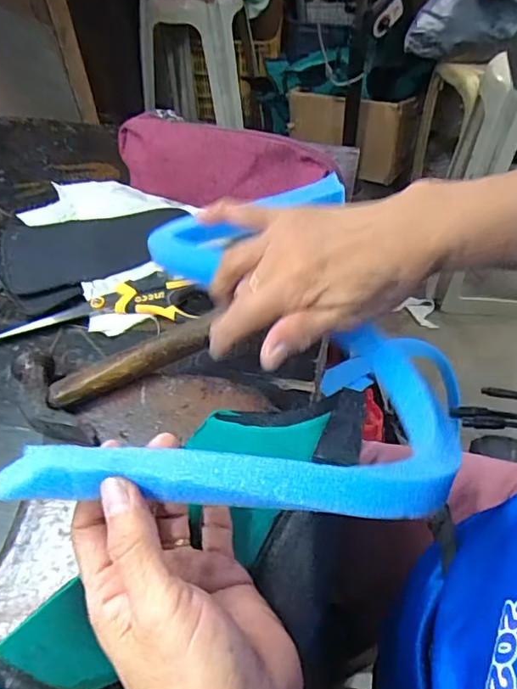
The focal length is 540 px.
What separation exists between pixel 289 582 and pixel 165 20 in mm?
1642

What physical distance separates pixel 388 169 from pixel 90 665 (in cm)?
167.6

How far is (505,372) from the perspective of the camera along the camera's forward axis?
1.312 meters

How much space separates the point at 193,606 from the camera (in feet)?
0.681

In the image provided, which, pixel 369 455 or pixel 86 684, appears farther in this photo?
pixel 369 455

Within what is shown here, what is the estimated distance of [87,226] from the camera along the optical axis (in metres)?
0.517

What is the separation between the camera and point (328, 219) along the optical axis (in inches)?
12.63

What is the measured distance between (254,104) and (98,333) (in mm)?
1722

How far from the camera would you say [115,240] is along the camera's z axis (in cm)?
49.8

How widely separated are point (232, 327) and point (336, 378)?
0.269 feet

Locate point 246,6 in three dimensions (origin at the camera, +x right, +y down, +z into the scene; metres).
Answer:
(-0.035, -1.019, 1.641)

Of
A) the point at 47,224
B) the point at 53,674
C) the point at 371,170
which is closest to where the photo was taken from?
the point at 53,674

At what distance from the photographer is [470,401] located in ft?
4.378

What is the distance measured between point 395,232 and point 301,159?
0.632 feet

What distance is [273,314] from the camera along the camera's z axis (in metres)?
0.315

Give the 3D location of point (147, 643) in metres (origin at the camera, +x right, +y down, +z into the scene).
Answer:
(-0.041, 0.111, 0.201)

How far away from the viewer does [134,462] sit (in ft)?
0.777

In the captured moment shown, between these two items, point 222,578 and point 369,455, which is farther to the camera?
point 369,455

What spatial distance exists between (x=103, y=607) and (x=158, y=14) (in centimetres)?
168.2

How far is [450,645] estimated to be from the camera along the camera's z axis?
274 mm

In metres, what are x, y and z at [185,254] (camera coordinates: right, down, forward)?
(-0.054, -0.067, 0.403)

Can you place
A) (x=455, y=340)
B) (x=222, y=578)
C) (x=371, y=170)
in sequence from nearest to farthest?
(x=222, y=578), (x=455, y=340), (x=371, y=170)

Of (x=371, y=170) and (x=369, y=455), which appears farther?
(x=371, y=170)
